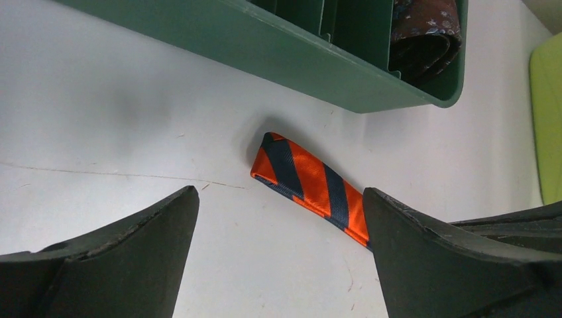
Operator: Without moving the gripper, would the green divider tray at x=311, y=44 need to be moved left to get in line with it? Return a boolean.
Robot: true
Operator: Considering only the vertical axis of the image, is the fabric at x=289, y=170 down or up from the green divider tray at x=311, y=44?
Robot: down
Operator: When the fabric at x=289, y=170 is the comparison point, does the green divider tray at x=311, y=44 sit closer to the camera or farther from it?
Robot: closer
